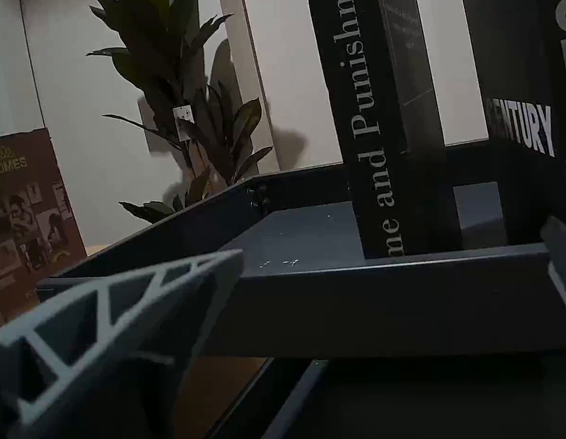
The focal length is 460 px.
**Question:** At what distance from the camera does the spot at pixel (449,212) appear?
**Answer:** Looking through the camera, the spot at pixel (449,212) is about 0.36 m away.

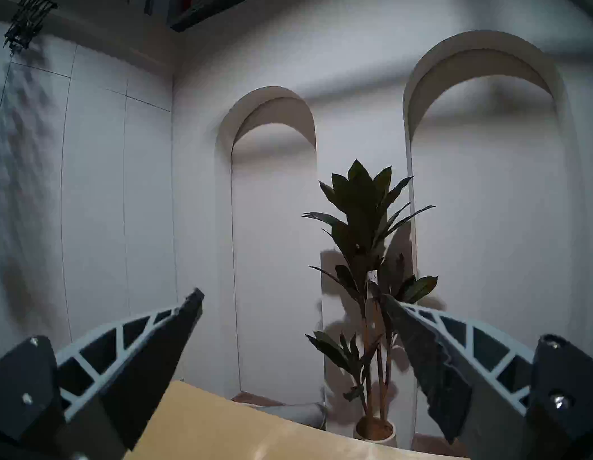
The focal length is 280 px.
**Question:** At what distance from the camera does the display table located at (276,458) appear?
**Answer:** Looking through the camera, the display table located at (276,458) is about 0.52 m away.

